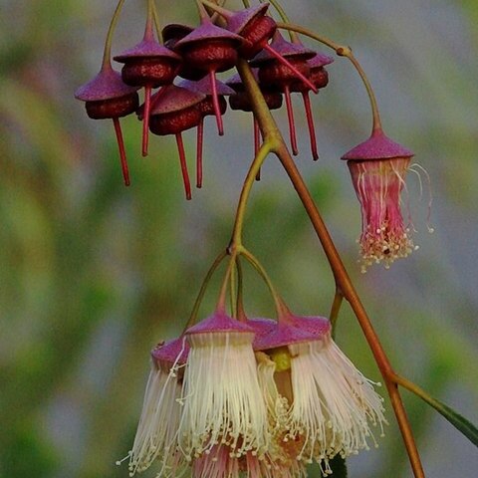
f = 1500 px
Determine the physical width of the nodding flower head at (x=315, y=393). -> about 20 millimetres
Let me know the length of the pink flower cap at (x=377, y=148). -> about 15 millimetres
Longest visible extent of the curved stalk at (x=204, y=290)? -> about 19 millimetres
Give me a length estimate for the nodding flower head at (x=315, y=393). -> about 30 millimetres
